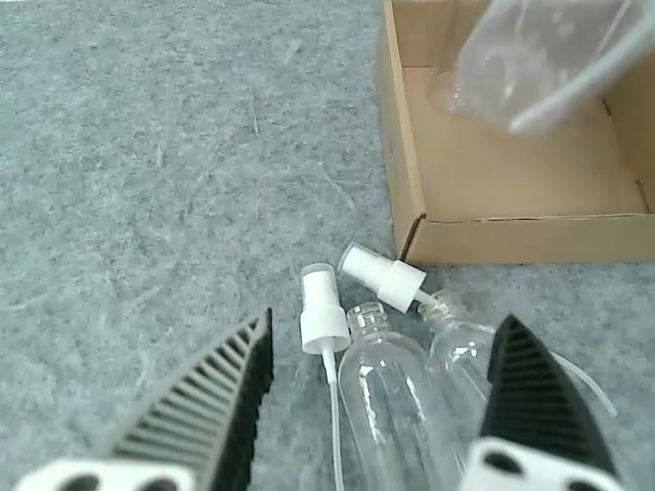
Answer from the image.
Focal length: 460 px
<question>Give me the direct distance from pixel column 401, row 172 to the cardboard box at column 404, row 153. A rough figure will do.</question>
<answer>about 11 mm</answer>
<question>Give me the direct distance from pixel column 610, row 475 to pixel column 169, row 35. A rough figure will do.</question>
<answer>about 362 mm</answer>
<question>Give me the direct distance from pixel column 30, row 377 to pixel column 208, row 186. A rough figure will do.</question>
<answer>about 133 mm</answer>
<question>Give me the direct distance from pixel column 466, row 426 to pixel column 51, row 356. A rough figure will do.</question>
<answer>about 201 mm</answer>
<question>What's the range from the camera to the cardboard box at column 404, row 153? A rough figure will do.</question>
<answer>about 221 mm</answer>
<question>Quick one: pixel column 610, row 475 or pixel column 30, row 377, which is farther out from the camera?</question>
<answer>pixel column 30, row 377</answer>
<question>Find the depth of pixel column 466, row 426. A rough figure will do.</question>
<answer>about 213 mm</answer>
